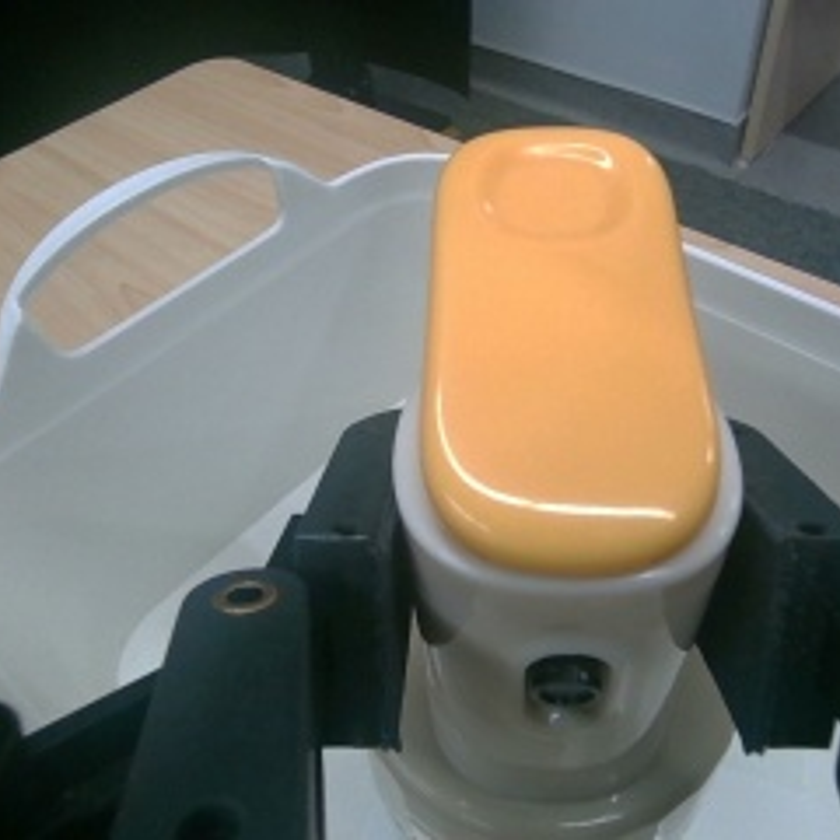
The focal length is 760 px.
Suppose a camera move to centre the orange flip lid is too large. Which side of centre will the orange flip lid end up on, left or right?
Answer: left
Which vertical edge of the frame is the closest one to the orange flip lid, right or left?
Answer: right
